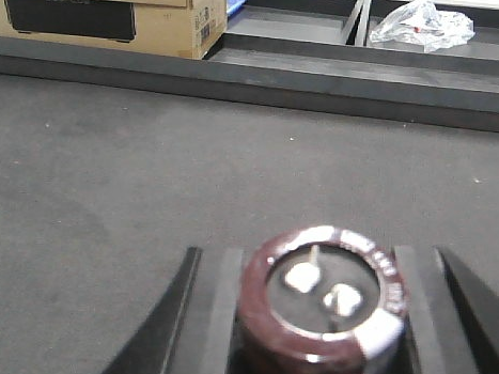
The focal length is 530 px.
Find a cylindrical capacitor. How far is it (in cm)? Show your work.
Pixel: (323, 297)
Endpoints: (240, 320), (404, 320)
Size in the image = 404 - 240 = 164 px
True size ≈ 2.7 cm
Depth = focal length * true size / size in the image = 530 * 2.7 / 164 = 8.7 cm
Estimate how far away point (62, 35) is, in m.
1.014
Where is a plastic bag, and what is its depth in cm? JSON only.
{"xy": [425, 26], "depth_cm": 161.9}
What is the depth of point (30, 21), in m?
1.008
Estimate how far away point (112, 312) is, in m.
0.549
